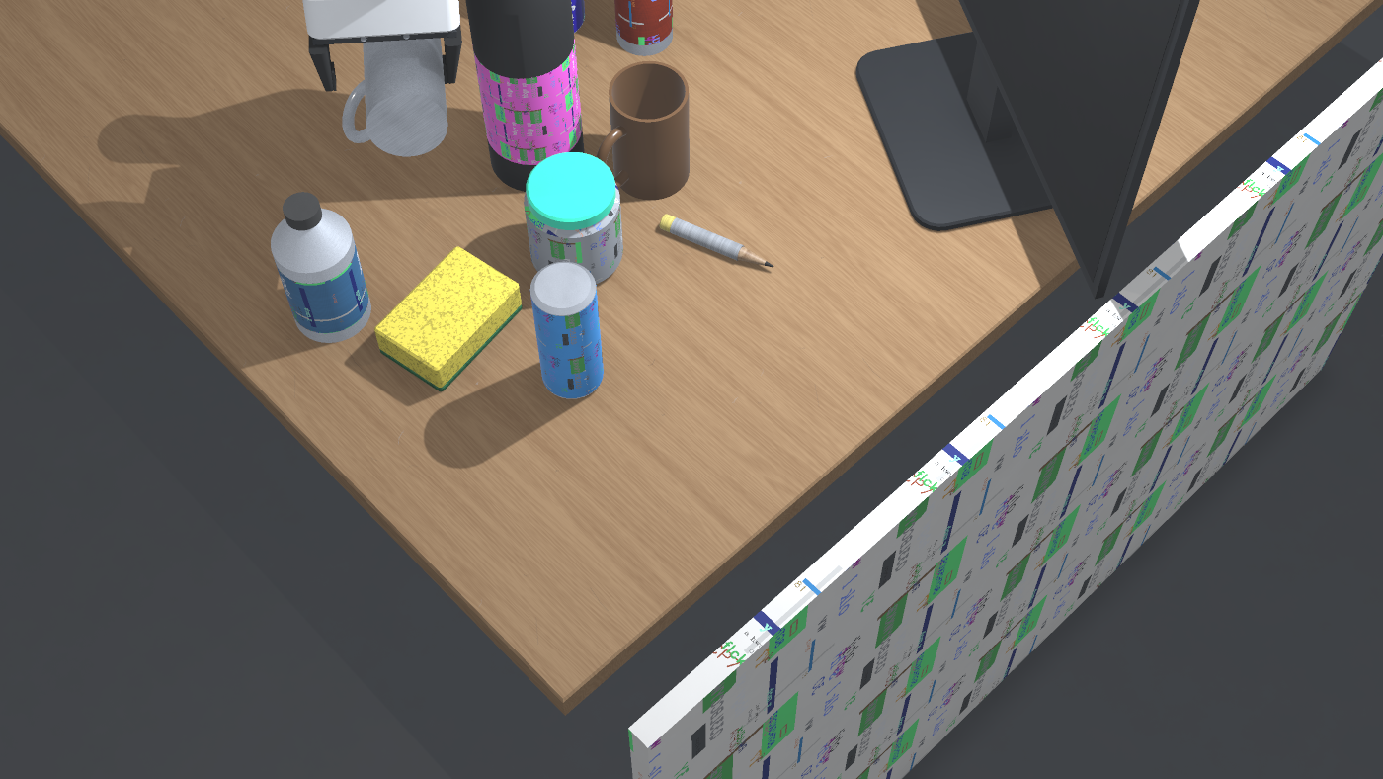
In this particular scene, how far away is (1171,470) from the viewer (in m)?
1.979

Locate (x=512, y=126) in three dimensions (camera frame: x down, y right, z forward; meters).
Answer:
(-0.232, -0.158, 1.595)

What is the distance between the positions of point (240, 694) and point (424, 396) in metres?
0.666

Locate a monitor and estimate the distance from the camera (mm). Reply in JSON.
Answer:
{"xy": [1058, 102], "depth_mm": 1452}

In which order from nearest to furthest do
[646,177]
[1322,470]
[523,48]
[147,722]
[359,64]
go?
[523,48] < [646,177] < [359,64] < [147,722] < [1322,470]

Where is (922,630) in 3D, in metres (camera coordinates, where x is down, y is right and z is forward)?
(0.214, 0.205, 1.610)

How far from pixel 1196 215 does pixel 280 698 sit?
1.328 meters

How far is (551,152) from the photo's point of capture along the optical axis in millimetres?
1629

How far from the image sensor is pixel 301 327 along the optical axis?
1579 millimetres

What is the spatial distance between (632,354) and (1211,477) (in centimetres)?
93.1

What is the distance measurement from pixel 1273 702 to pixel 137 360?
1.436 meters

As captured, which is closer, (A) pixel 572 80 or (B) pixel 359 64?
(A) pixel 572 80

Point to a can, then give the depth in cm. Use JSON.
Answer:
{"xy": [567, 329], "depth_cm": 145.7}

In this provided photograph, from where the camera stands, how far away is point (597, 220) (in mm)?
1542

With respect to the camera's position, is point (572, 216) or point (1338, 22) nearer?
point (572, 216)

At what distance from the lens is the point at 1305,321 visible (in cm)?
199.2

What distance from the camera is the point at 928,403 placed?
2253 millimetres

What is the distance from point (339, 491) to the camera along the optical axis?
2.192 meters

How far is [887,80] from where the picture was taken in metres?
1.728
